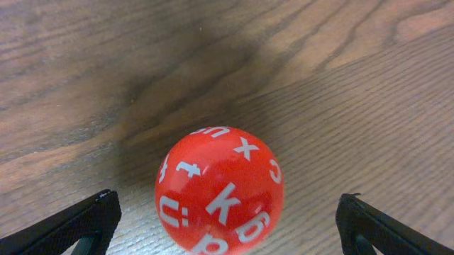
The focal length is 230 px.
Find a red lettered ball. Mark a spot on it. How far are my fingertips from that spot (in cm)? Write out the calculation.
Where the fingertips would meet: pixel (224, 211), depth: about 9.5 cm
Red lettered ball: pixel (220, 195), depth: about 8.7 cm
Ahead = object depth - fingertip depth = 8.7 - 9.5 = -0.8 cm
Right of the fingertips: about -0.2 cm
Down from the fingertips: about -0.9 cm
Distance = sqrt(ahead^2 + right^2 + down^2) = sqrt((-0.8)^2 + (-0.2)^2 + (-0.9)^2) = 1.2 cm
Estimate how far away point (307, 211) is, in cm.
15.6
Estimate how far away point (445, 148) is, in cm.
17.9
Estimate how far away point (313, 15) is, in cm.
17.8
